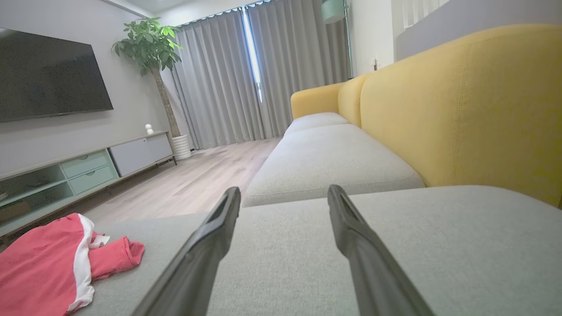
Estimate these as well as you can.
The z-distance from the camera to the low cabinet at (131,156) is 229.0 cm.
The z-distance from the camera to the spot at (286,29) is 318.2 cm.
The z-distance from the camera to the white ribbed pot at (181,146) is 320.9 cm.
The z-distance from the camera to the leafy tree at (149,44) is 267.3 cm.
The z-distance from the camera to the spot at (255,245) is 34.3 cm.
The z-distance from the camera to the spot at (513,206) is 33.1 cm.
